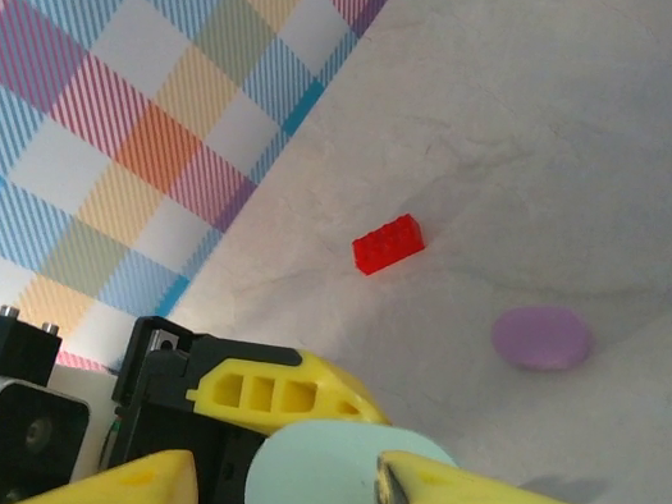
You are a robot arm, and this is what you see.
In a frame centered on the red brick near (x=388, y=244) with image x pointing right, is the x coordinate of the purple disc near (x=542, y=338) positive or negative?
positive

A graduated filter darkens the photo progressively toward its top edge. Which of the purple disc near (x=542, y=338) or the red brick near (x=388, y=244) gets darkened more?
the red brick

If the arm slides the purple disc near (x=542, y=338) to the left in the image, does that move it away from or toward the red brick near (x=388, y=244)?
toward

